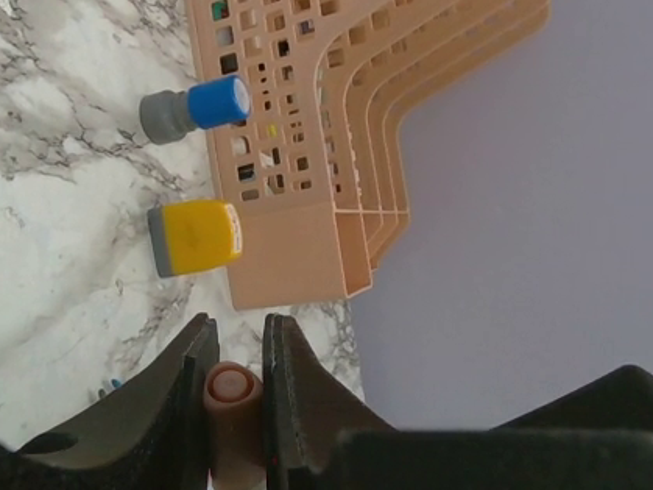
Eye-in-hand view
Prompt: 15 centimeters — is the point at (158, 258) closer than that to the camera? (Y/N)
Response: N.

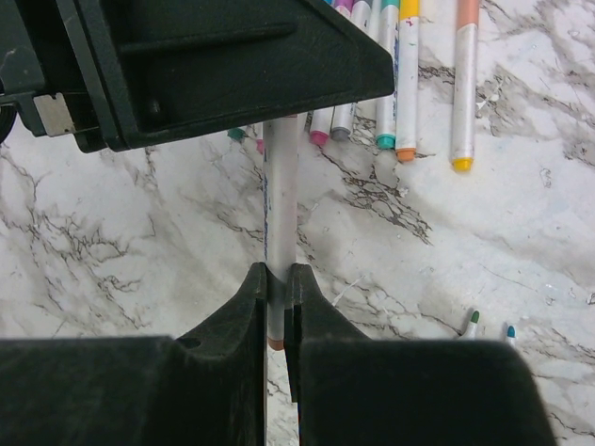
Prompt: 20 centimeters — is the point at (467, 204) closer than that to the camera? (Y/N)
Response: N.

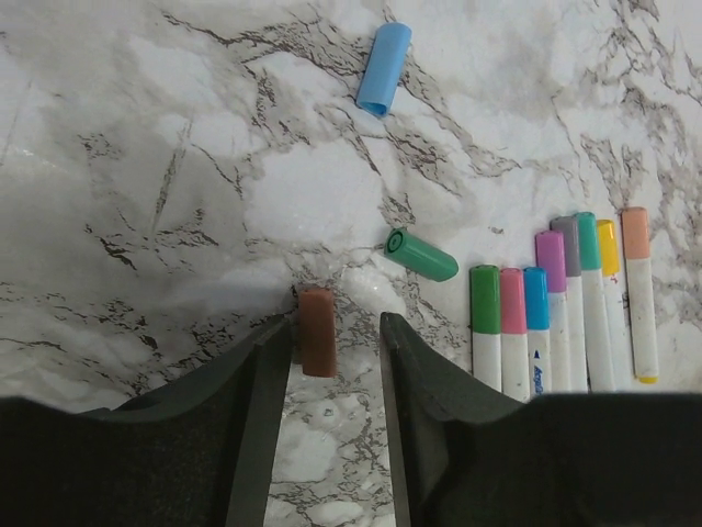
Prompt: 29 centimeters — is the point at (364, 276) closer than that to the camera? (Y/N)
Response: Y.

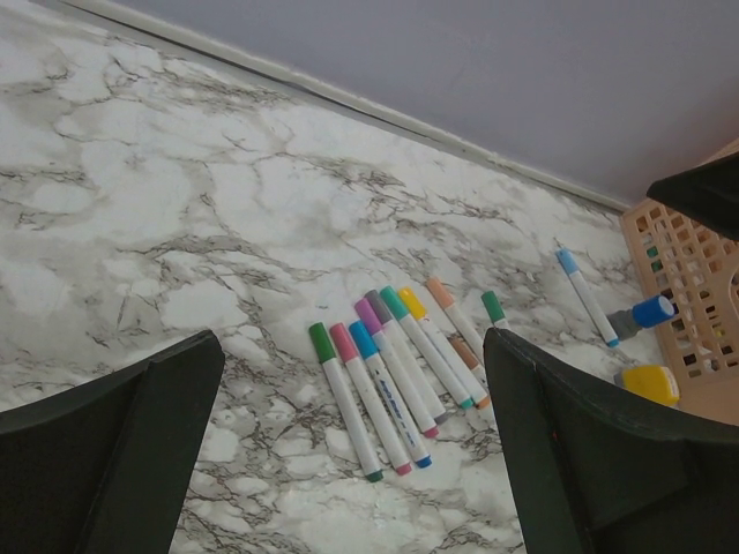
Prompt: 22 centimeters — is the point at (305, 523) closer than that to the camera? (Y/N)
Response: N.

